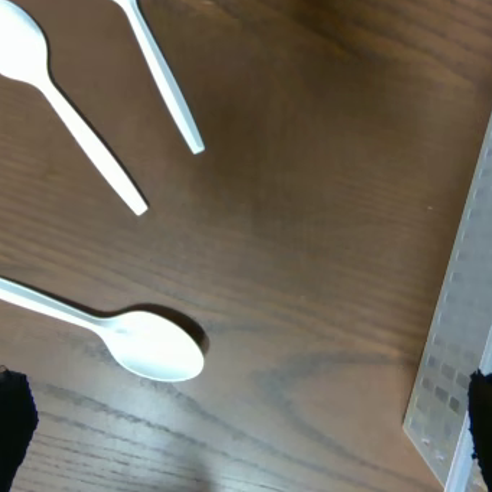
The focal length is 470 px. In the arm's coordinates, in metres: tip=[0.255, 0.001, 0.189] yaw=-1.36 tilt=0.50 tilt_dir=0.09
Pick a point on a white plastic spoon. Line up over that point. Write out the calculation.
White plastic spoon: at (6, 31)
Where the gripper would land: (222, 297)
Error right in the picture ≈ -0.136 m
Error up in the picture ≈ 0.163 m
Picture right, in the arm's axes = (cos(yaw), sin(yaw)) = (cos(-1.36), sin(-1.36)) = (0.209, -0.978)
Picture up, in the arm's axes = (-sin(yaw), cos(yaw)) = (0.978, 0.209)
Move = error right × picture right + error up × picture up = -0.136 × (0.209, -0.978) + 0.163 × (0.978, 0.209) = (0.131, 0.167) m
Goal = tip + move = (0.255, 0.001) + (0.131, 0.167) = (0.386, 0.168) m
Length of the move = √(0.131² + 0.167²) = 0.212 m
Lined up before moving (within 0.02 m)? 0.212 ≥ 0.02, so no
